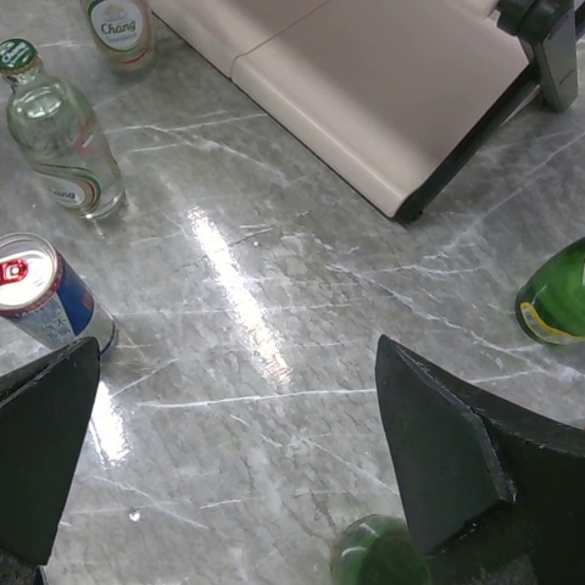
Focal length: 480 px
[request] In the camera view, which side of the green cap seen at (x=16, y=54), right or left, faces away from the gripper?
A) left
B) right
[reply] A
[request] If you push the green bottle seen at (x=577, y=299) sideways from its right side, as seen from the camera, does it move toward the gripper or away from the gripper?
A) away from the gripper
B) toward the gripper
[reply] B
[request] Relative to the gripper, which way, left or right in the camera view, is the green bottle seen at (x=577, y=299)'s sideways misalignment?
A) right
B) left
[reply] A
[request] In image coordinates where y increases downward, which object has the bigger y value: the green cap seen at (x=16, y=54) or the green bottle seen at (x=577, y=299)?
A) the green cap
B) the green bottle
[reply] B
